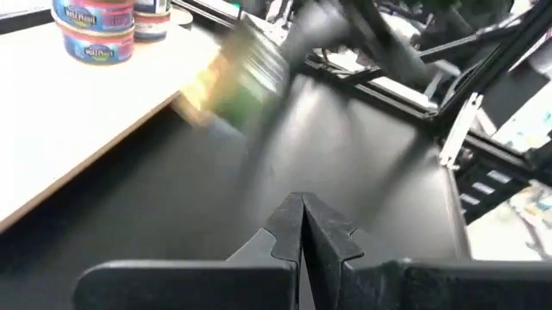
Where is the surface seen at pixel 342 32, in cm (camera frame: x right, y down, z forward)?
(4.3, -8.3, 18.3)

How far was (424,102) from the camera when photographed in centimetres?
67.7

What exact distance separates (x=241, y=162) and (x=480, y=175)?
56.8cm

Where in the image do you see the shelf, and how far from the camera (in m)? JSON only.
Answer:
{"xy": [70, 129], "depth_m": 0.270}

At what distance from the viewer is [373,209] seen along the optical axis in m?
0.387

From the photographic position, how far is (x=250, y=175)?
359mm

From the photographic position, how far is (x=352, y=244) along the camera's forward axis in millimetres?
65

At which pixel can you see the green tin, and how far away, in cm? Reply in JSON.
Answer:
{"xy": [237, 82], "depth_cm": 17.7}

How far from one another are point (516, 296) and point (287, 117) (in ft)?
1.467

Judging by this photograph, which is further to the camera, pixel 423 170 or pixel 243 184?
pixel 423 170

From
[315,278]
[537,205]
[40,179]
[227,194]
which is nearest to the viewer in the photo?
[315,278]

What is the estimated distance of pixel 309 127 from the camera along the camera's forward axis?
47.2 cm

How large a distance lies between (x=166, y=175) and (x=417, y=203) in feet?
1.182

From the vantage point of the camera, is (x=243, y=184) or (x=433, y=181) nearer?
(x=243, y=184)

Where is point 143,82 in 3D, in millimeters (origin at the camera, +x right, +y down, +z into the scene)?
(-169, -96, 351)

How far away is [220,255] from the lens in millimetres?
275

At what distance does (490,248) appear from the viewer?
172.2 centimetres

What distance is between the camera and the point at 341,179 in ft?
1.340

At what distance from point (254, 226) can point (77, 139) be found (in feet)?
0.644
